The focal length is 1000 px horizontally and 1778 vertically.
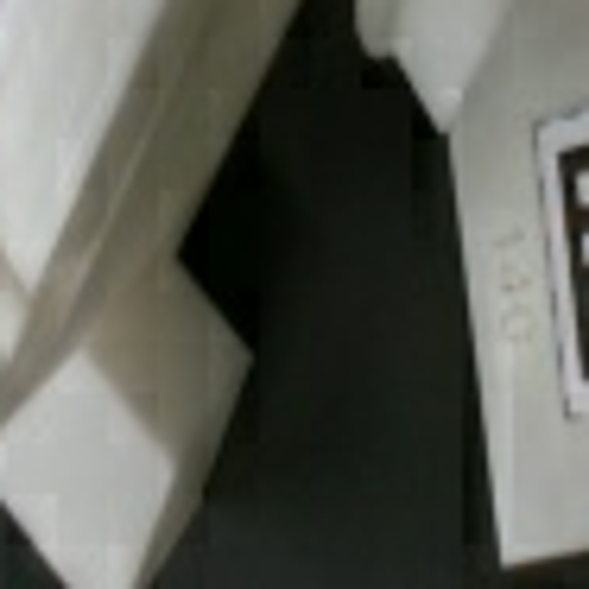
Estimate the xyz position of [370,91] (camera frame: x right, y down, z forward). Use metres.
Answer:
(0.012, -0.018, 0.160)

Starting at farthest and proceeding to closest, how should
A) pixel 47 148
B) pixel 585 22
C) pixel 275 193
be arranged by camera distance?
pixel 275 193 → pixel 585 22 → pixel 47 148

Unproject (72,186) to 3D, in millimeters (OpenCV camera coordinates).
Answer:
(-24, -7, 114)

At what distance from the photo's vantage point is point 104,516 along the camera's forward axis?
0.501ft

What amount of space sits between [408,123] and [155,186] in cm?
4.2

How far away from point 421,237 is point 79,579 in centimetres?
6.0

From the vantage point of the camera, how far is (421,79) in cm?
12.1

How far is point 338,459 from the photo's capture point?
0.172 m

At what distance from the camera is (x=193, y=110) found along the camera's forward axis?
0.138m

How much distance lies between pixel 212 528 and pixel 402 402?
39mm

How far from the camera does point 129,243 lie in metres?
0.145

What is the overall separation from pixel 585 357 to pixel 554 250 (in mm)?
10

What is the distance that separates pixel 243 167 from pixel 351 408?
2.9cm

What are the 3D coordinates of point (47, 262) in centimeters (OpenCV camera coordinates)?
(-2.8, -0.2, 11.7)

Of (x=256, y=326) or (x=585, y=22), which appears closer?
(x=585, y=22)

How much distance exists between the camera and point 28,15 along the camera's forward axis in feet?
0.370

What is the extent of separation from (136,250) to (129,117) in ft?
0.119

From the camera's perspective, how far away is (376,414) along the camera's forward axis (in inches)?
6.62

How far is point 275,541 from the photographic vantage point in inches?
7.04

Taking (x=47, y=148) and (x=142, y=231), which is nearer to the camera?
(x=47, y=148)

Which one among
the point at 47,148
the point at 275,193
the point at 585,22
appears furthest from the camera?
the point at 275,193

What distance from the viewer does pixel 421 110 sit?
157 millimetres
